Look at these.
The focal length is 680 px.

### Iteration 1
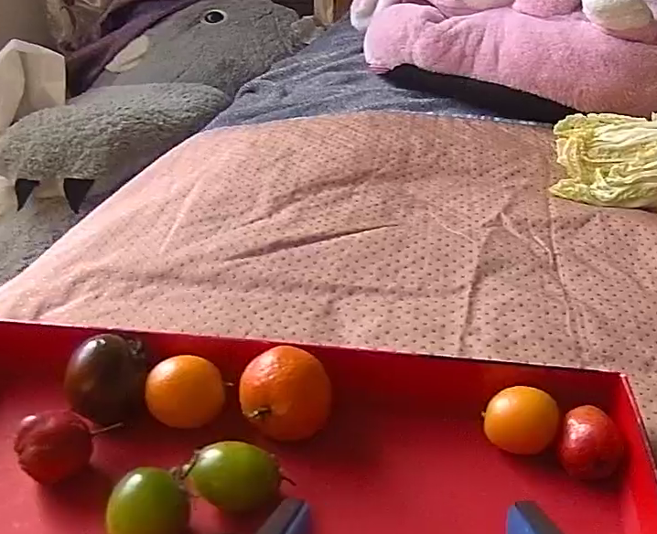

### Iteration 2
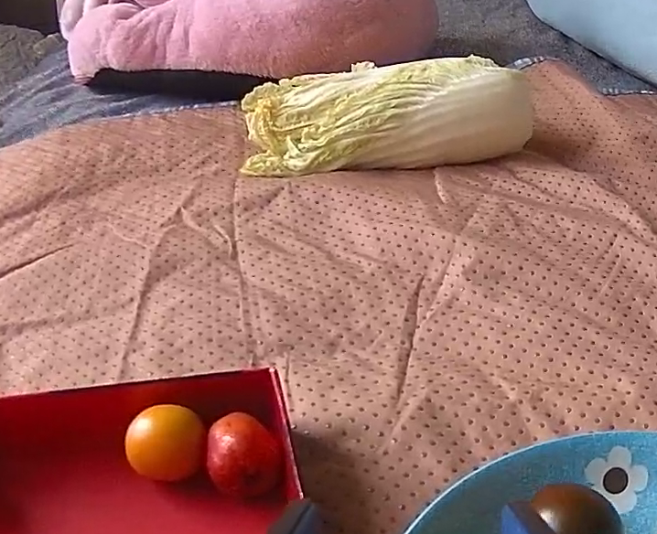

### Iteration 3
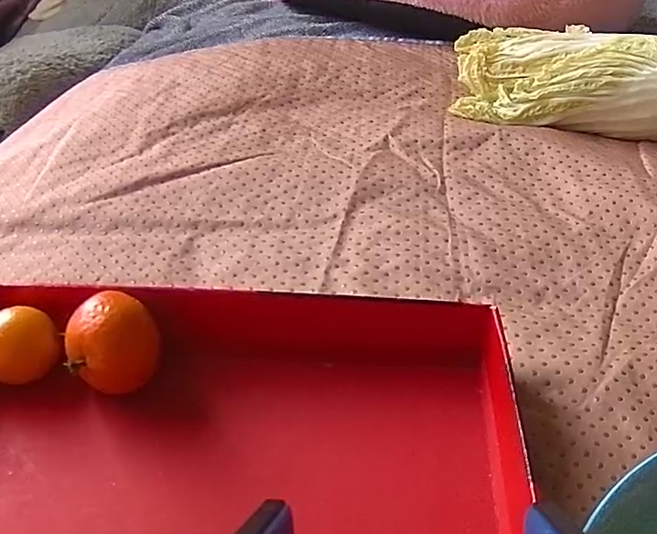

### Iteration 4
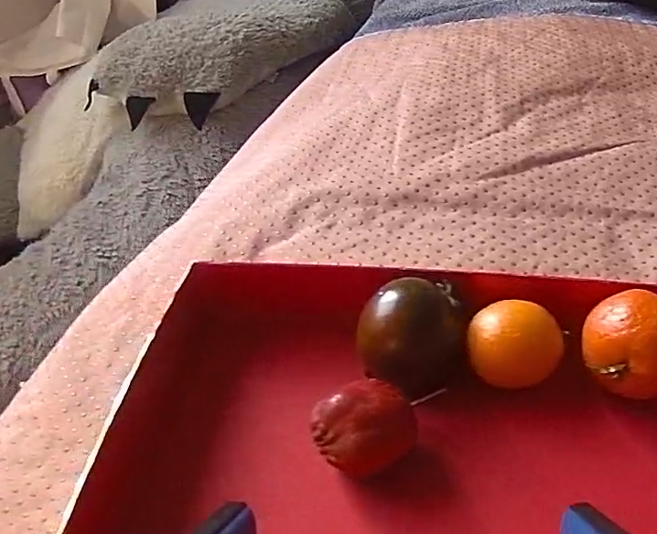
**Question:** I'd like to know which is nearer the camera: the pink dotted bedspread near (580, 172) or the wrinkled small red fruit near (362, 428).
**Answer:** wrinkled small red fruit

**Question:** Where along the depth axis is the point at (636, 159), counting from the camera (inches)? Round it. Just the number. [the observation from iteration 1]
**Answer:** 18

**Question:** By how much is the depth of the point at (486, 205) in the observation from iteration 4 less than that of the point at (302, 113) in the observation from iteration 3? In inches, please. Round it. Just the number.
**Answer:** 5

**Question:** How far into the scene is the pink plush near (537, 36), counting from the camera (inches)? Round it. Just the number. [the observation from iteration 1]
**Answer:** 23

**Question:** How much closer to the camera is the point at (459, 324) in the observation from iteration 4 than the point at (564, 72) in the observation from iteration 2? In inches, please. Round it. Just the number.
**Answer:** 13

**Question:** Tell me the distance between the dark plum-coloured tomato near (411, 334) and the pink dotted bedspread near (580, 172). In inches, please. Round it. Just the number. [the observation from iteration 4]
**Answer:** 7

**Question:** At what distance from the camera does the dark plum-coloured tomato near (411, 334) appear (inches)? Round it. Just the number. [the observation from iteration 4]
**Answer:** 9

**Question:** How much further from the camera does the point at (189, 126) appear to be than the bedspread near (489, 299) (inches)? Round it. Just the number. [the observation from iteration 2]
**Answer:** 8

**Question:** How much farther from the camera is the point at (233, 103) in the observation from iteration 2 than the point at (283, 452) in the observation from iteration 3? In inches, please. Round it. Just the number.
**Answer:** 13

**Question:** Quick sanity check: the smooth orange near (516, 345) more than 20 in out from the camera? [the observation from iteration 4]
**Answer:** no

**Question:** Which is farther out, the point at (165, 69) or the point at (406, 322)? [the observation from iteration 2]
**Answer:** point at (165, 69)

